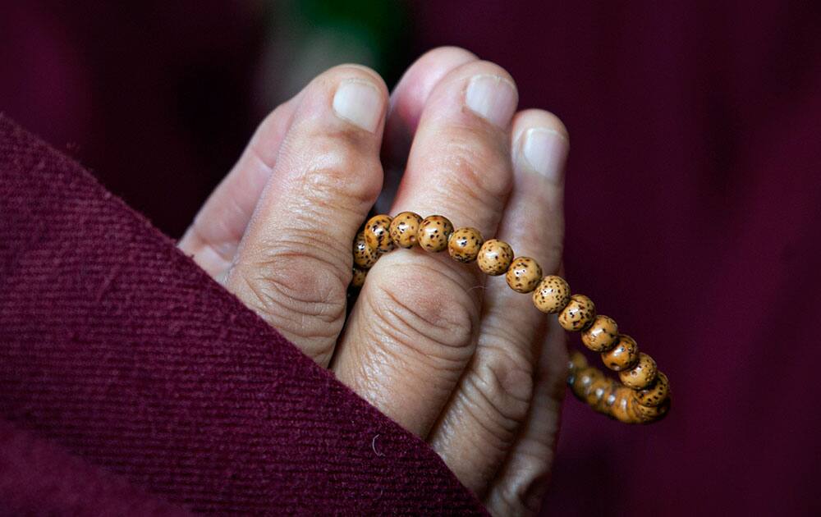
1. Can you tell how far the beaded bracelet is from the camera in mm? Number only.
215
